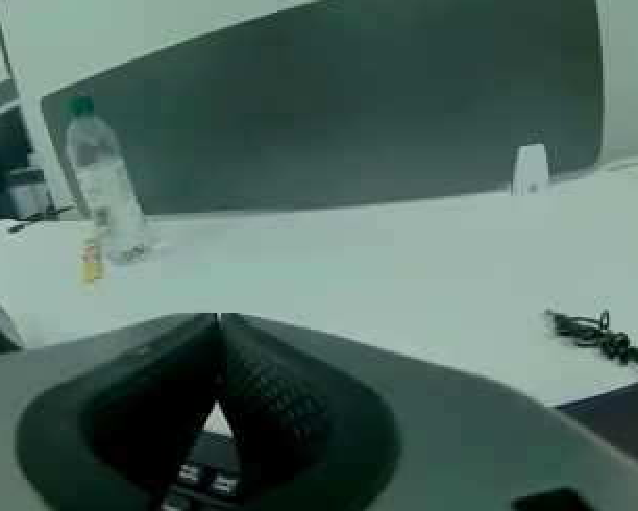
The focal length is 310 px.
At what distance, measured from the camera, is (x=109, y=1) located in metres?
0.462

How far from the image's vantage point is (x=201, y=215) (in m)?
0.439

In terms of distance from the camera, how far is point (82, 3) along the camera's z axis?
1.511 feet

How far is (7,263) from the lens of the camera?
38.1 cm

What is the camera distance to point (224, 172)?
1.284 feet

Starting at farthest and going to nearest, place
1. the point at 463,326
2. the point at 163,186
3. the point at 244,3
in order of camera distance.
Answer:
the point at 244,3
the point at 163,186
the point at 463,326

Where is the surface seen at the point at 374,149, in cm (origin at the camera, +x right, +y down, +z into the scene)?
(6.7, -11.8, 35.7)

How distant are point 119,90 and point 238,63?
18.6 centimetres

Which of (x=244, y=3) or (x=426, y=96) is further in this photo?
(x=244, y=3)

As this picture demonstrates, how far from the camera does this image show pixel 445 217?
13.92 inches

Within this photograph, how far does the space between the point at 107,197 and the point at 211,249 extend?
0.142 metres

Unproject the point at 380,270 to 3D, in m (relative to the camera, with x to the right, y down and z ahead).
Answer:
(0.056, 0.014, 0.303)

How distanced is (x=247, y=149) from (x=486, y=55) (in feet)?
0.968

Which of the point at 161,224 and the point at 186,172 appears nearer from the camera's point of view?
the point at 186,172

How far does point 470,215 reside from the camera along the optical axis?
34.9 centimetres

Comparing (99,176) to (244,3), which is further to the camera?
(244,3)

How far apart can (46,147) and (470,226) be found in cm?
111.7

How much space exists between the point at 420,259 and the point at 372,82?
18.8 centimetres

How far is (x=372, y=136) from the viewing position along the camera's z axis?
13.71 inches

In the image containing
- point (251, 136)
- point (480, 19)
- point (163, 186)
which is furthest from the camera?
point (163, 186)

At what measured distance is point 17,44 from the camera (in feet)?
1.713

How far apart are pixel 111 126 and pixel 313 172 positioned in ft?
1.002

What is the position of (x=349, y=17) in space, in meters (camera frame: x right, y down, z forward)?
(0.045, -0.239, 0.273)
